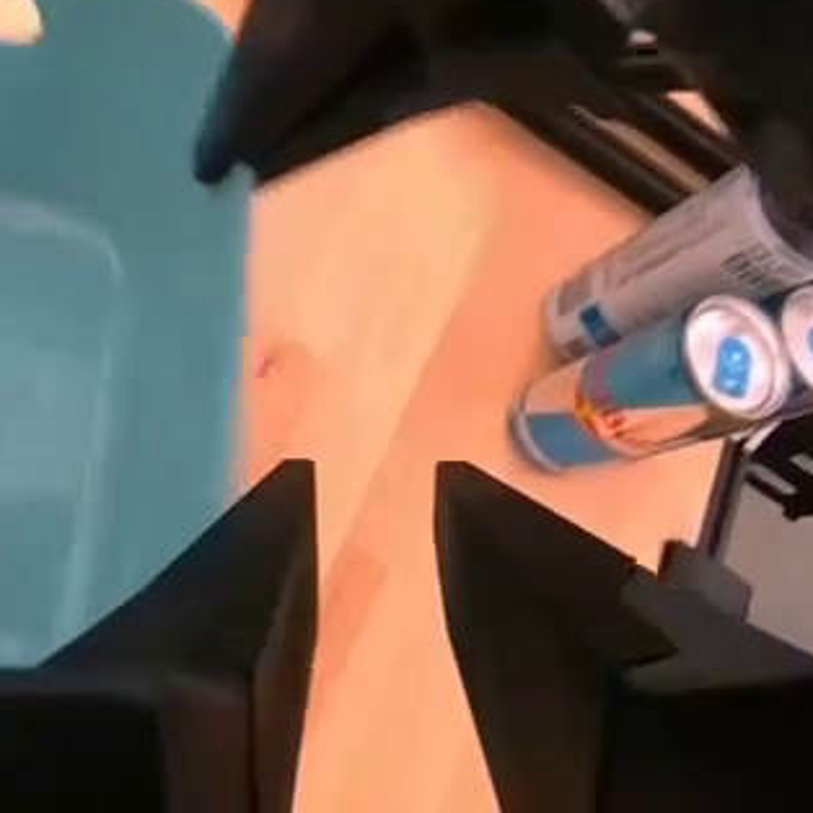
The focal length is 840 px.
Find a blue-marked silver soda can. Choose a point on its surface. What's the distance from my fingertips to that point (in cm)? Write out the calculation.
Where the fingertips would meet: pixel (390, 502), depth ≈ 11.0 cm
Blue-marked silver soda can: pixel (677, 387), depth ≈ 33.9 cm
Forward = object depth − fingertip depth = 33.9 − 11.0 = 22.9 cm
Right of the fingertips ≈ 13.8 cm
Down from the fingertips ≈ -0.6 cm
Straight-line distance = √(forward² + right² + down²) = √(22.9² + 13.8² + (-0.6)²) = 26.7 cm
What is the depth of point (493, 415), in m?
0.449
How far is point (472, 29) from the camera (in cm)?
14.7
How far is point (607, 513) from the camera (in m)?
0.454
